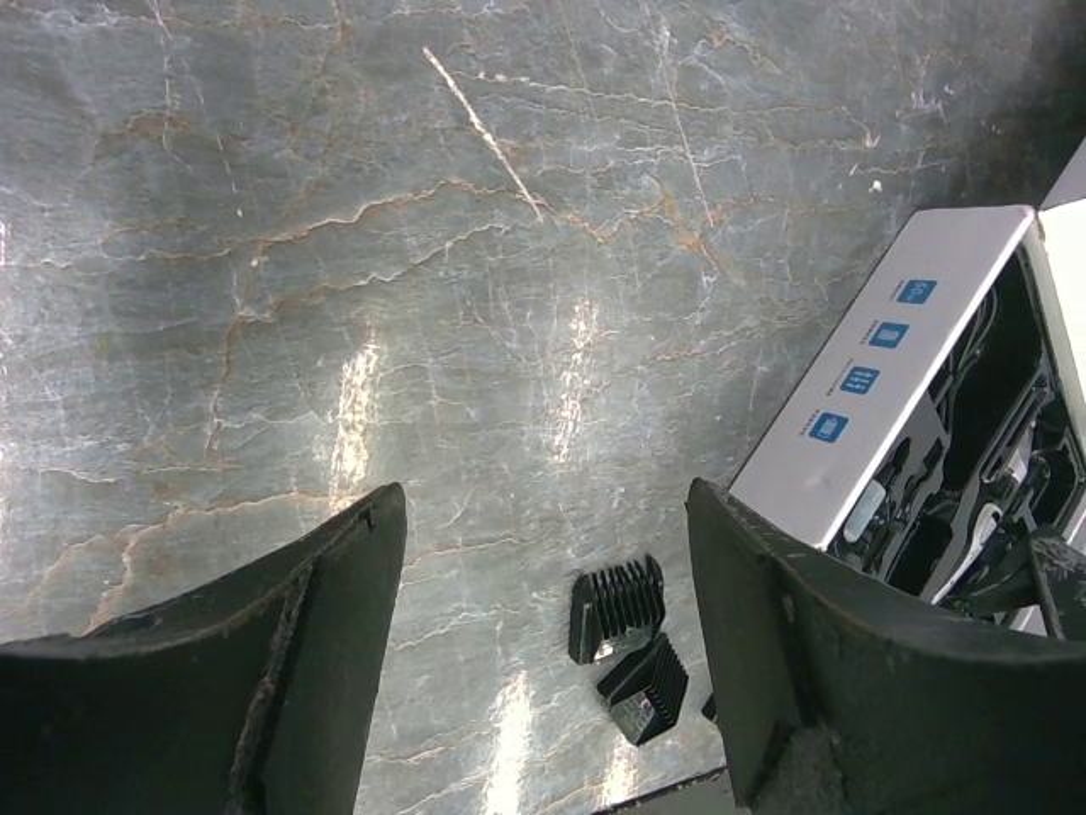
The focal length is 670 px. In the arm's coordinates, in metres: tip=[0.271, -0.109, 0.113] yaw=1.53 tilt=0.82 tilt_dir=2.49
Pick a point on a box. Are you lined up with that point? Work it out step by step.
Box: at (937, 408)
Where the gripper would land if it went straight down: (390, 404)
Offset right in the picture ~ 0.292 m
Offset up in the picture ~ -0.032 m
Picture right, in the arm's axes = (cos(yaw), sin(yaw)) = (cos(1.53), sin(1.53)) = (0.041, 0.999)
Picture up, in the arm's axes = (-sin(yaw), cos(yaw)) = (-0.999, 0.041)
Move = offset right * picture right + offset up * picture up = 0.292 * (0.041, 0.999) + (-0.032) * (-0.999, 0.041) = (0.044, 0.290) m
Target = tip + move = (0.271, -0.109) + (0.044, 0.290) = (0.315, 0.181) m
Distance to move = sqrt(0.044**2 + 0.290**2) = 0.293 m
Lined up (within 0.02 m)? 0.293 >= 0.02, so no
